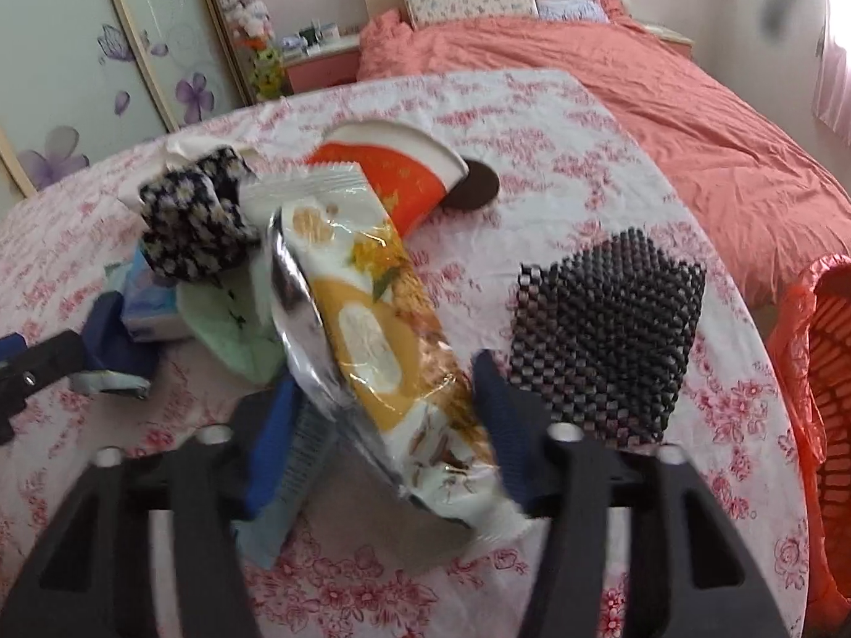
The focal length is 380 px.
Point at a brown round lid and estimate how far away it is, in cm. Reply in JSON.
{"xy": [477, 189], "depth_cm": 20.1}
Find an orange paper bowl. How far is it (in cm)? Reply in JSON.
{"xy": [394, 170], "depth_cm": 17.7}
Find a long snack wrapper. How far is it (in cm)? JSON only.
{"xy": [375, 337], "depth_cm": 10.9}
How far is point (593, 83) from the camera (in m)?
0.94
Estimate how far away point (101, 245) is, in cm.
27.2
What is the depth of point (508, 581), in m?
0.09
